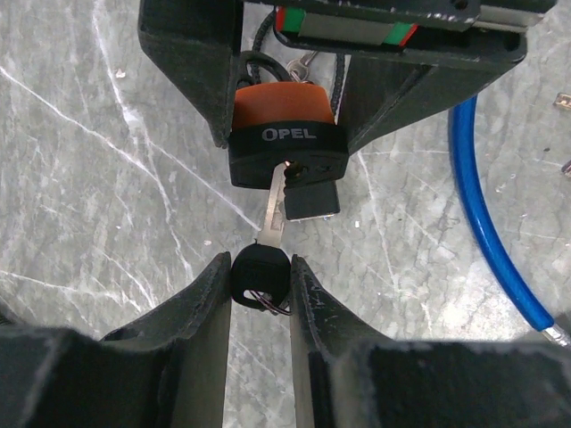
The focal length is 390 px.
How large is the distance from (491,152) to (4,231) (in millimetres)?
380

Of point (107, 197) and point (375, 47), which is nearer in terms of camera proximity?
point (375, 47)

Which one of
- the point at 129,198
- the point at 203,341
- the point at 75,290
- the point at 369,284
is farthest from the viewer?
the point at 75,290

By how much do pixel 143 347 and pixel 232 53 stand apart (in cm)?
6.8

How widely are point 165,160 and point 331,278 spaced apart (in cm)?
14.7

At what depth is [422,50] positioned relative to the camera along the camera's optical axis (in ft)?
0.289

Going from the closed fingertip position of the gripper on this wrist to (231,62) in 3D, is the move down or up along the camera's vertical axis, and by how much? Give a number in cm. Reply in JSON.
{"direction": "up", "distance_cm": 5.6}

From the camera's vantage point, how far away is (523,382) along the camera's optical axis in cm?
3.2

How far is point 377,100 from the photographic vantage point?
4.83 inches

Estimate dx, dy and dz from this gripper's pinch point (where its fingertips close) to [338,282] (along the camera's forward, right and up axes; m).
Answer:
(0.113, 0.044, -0.028)

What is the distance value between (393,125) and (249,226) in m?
0.161

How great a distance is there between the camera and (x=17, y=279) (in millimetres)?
327

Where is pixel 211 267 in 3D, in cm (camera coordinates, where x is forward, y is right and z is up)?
(12.5, -2.4, -1.7)

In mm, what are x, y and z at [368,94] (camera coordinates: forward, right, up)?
(129, 28, 40)

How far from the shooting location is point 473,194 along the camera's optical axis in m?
0.228

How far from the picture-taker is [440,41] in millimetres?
89

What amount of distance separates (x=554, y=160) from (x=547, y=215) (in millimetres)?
32

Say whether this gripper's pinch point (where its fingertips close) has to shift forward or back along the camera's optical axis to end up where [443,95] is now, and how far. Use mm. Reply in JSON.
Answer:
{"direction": "back", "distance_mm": 41}

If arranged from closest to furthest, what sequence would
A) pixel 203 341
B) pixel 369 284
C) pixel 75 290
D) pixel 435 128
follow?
pixel 203 341, pixel 435 128, pixel 369 284, pixel 75 290

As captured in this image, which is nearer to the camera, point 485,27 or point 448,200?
point 485,27

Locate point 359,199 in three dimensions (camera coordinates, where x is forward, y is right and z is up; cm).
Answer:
(25.3, 4.9, 1.0)

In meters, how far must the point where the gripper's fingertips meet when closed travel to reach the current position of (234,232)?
0.130

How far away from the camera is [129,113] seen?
0.285 metres

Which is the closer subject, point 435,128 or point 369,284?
point 435,128

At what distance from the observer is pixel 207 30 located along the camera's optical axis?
8.7cm

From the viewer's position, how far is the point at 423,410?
0.100ft
